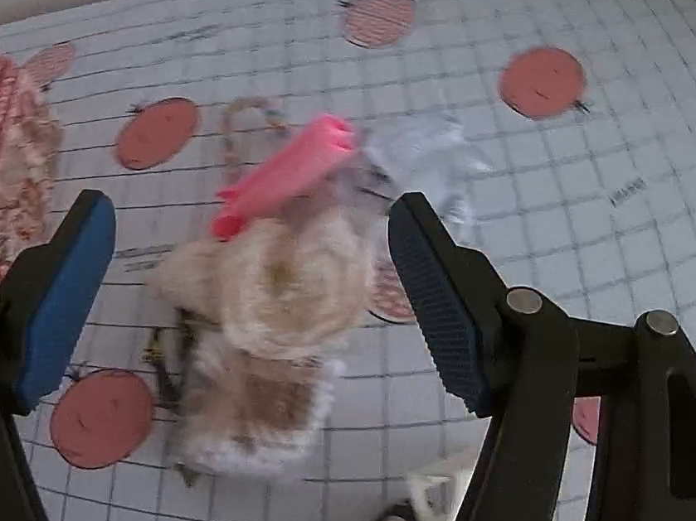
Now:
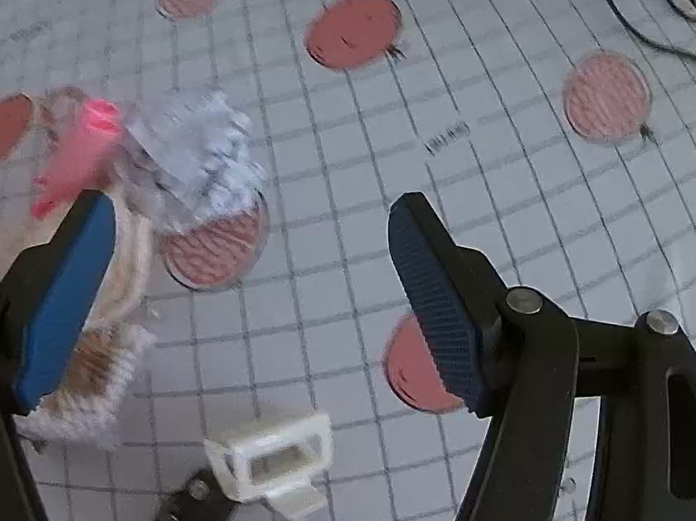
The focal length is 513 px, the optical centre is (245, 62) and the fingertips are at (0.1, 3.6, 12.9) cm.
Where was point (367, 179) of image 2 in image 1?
[559, 224]
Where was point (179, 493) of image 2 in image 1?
out of view
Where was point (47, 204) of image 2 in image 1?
[235, 219]
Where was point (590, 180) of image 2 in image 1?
out of view
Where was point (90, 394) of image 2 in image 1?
[289, 428]
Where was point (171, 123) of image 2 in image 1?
[413, 150]
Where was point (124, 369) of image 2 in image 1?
[324, 401]
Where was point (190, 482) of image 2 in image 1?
[382, 519]
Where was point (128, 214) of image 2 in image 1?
[353, 239]
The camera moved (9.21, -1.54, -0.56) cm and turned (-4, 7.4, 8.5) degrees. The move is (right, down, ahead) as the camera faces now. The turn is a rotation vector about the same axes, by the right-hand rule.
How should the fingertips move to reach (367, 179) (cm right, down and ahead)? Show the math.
In image 1: (559, 224)
Lens distortion: too large to triangulate
Depth ≈ 28.3 cm
Right of the camera ≈ 7.0 cm
Down from the camera ≈ 6.7 cm
From the fingertips = (right, down, depth) − fingertips = (7.0, 6.7, 28.3) − (0.1, 3.6, 12.9) = (6.9, 3.1, 15.4) cm
Between the fingers? no
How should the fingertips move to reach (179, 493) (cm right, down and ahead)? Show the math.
In image 1: out of view, so can't triangulate
Depth ≈ 17.2 cm
Right of the camera ≈ -3.0 cm
Down from the camera ≈ 19.9 cm
From the fingertips = (right, down, depth) − fingertips = (-3.0, 19.9, 17.2) − (0.1, 3.6, 12.9) = (-3.1, 16.3, 4.3) cm
Between the fingers? no
